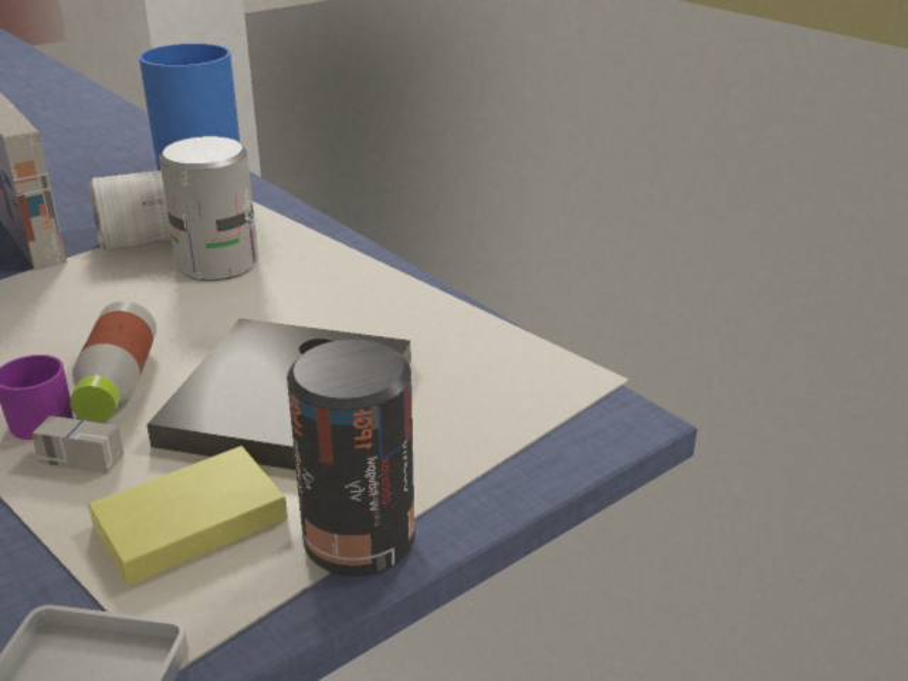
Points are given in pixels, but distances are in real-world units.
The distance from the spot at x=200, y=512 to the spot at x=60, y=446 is 12.3 centimetres.
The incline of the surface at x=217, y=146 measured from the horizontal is 0°.
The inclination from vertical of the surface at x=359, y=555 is 0°.
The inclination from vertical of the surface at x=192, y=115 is 0°.
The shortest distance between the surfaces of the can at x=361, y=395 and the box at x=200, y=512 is 1.6 centimetres.
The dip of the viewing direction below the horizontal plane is 31°.
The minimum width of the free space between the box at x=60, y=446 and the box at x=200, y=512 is 4.3 centimetres.
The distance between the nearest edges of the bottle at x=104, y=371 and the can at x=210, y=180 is 11.5 centimetres.
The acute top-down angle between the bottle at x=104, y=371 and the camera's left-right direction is 86°.
